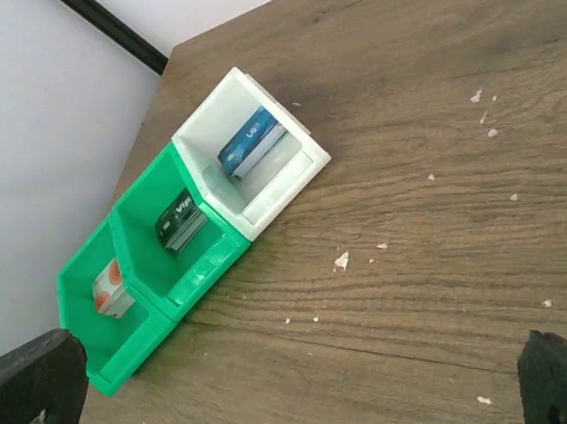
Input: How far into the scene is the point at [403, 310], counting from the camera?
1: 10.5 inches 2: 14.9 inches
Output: 2
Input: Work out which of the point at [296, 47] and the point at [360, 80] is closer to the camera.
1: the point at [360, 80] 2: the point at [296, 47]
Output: 1
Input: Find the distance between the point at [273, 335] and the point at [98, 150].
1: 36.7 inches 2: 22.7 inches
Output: 2
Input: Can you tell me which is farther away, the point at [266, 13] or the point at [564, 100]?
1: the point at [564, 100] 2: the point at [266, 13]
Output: 2
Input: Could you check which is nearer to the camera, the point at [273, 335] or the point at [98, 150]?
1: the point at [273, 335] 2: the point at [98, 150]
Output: 1
